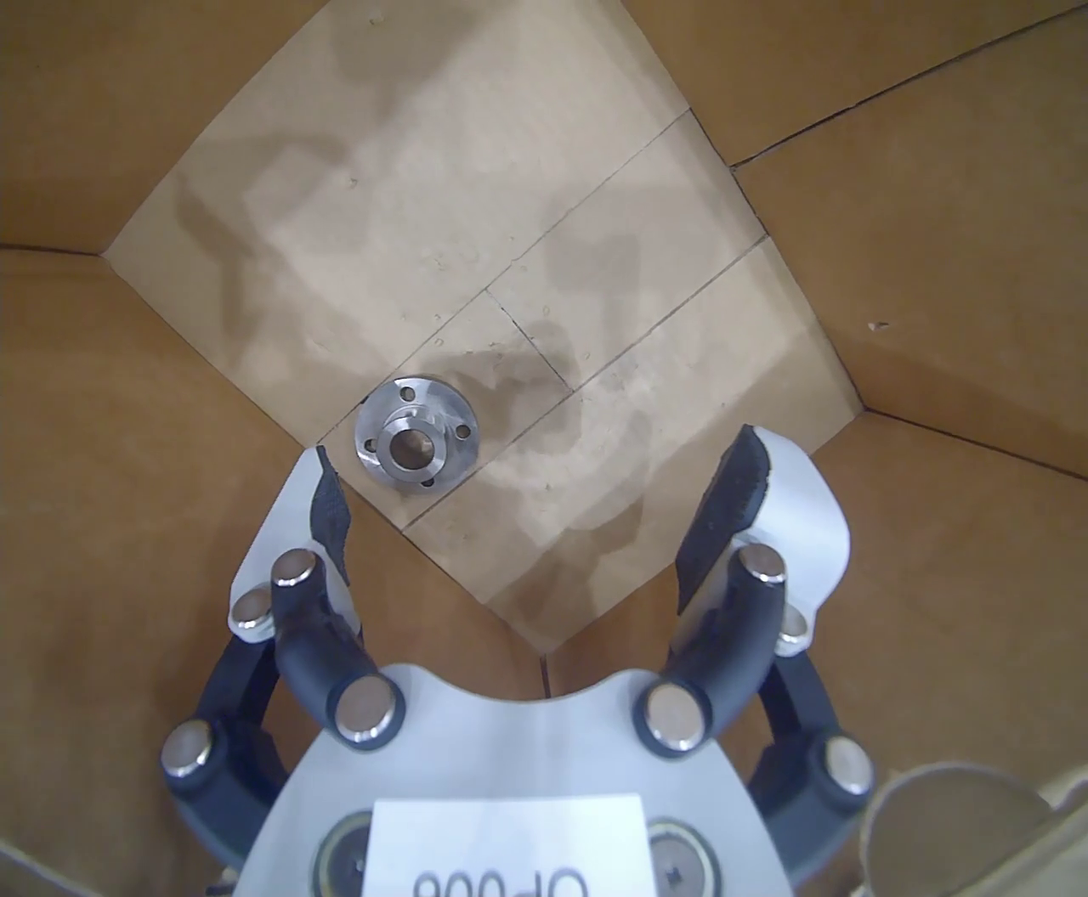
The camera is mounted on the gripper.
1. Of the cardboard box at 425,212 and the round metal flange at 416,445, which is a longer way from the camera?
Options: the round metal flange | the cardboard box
the round metal flange
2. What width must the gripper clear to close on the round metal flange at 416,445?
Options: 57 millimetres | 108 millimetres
57 millimetres
